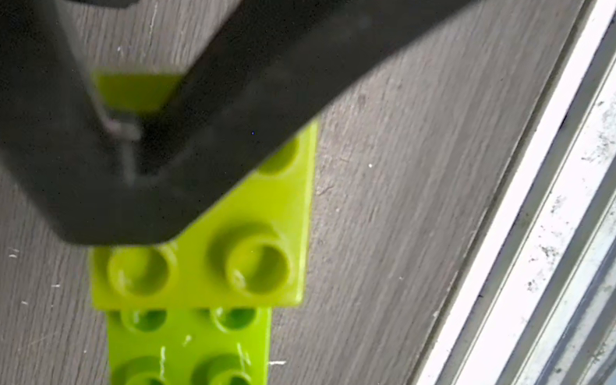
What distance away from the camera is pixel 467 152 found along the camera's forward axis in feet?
0.811

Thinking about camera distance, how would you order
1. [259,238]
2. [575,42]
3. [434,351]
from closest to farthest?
[259,238] < [575,42] < [434,351]

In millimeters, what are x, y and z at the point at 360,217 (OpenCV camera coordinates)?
(20, 11, 240)

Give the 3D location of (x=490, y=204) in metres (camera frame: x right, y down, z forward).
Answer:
(0.075, 0.006, 0.257)

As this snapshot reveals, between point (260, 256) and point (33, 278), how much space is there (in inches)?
6.64

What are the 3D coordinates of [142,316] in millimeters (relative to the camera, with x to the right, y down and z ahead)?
(-28, 20, 83)

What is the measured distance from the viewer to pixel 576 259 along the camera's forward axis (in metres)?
0.275

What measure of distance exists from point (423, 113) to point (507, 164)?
0.045m

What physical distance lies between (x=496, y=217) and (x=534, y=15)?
78mm

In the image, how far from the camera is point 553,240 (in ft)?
0.885

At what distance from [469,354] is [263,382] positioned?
0.204 m

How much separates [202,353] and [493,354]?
0.222 meters

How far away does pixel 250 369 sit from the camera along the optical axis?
9.0 centimetres

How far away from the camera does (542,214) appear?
265 millimetres

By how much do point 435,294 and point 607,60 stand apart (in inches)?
4.39

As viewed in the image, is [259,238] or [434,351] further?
[434,351]

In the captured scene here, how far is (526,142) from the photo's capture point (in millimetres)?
254

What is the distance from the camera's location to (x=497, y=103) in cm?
24.5

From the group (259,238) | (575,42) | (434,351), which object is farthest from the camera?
(434,351)

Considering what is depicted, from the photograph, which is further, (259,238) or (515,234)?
(515,234)

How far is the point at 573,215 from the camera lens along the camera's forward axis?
0.882ft

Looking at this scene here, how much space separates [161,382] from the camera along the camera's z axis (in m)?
0.085
